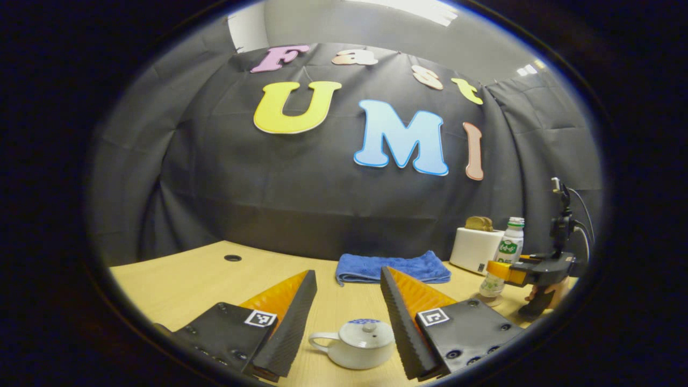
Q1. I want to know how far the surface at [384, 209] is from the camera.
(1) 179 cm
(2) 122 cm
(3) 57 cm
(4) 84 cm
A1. 3

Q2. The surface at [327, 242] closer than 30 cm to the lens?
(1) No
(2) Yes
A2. 1

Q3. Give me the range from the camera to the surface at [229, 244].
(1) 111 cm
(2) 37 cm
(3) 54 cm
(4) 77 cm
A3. 3

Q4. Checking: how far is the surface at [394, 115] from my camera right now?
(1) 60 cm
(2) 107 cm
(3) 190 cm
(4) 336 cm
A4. 1

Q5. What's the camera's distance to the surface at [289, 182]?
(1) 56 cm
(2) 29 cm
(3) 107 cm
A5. 1

